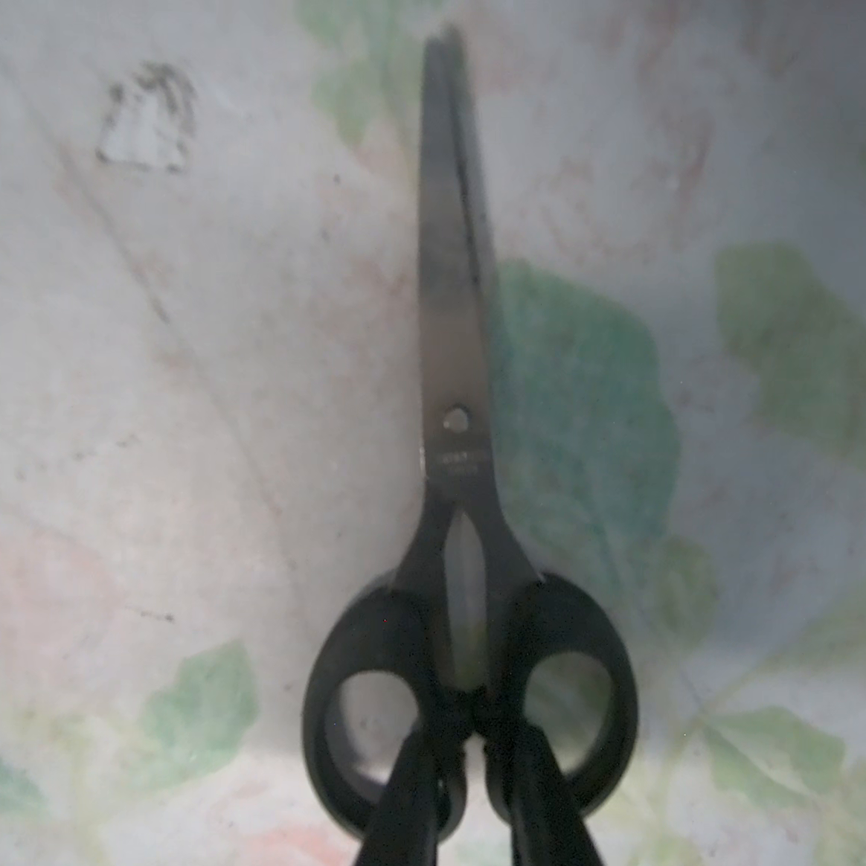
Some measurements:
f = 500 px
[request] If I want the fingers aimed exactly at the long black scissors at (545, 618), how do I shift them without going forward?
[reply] right by 1.3 centimetres, then up by 3.2 centimetres
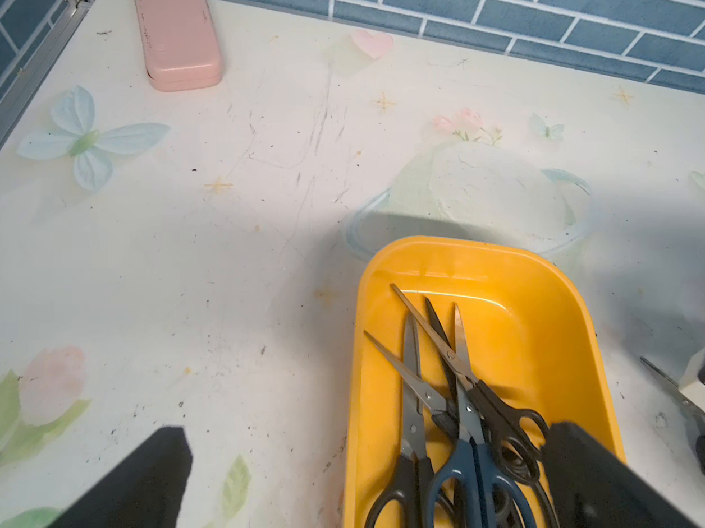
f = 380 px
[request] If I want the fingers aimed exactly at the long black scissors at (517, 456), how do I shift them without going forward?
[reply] right by 10.3 centimetres, then down by 16.4 centimetres
